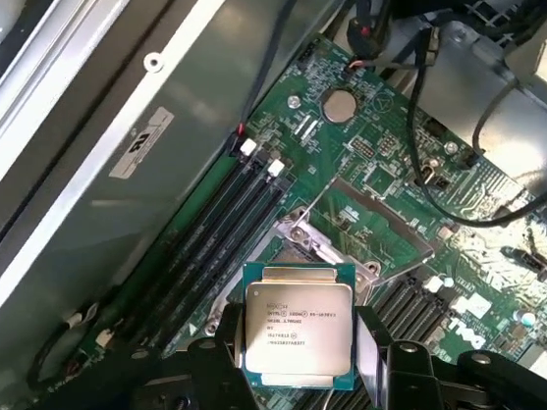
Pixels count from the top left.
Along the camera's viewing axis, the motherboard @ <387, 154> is 0.242 m out.
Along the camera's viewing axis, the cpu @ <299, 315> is 0.139 m out.
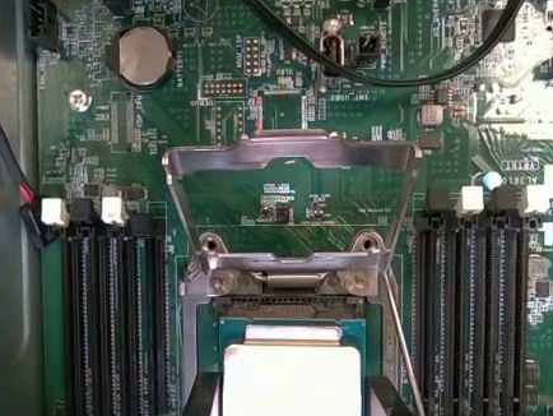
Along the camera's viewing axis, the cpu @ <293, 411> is 0.139 m out.
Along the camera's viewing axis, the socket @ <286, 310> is 0.167 m out.
